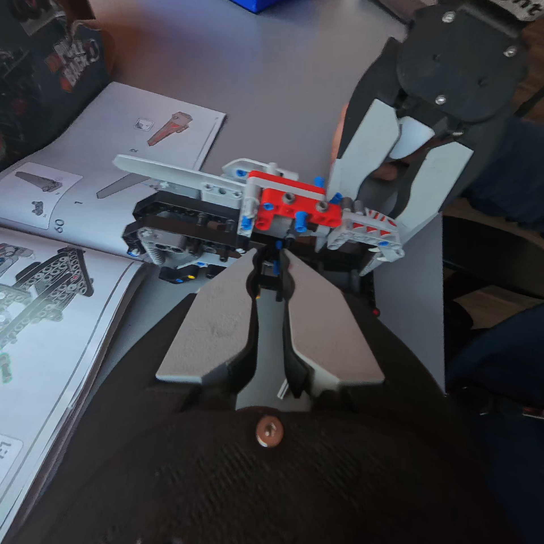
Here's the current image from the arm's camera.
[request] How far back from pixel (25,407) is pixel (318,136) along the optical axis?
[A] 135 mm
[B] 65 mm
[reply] A
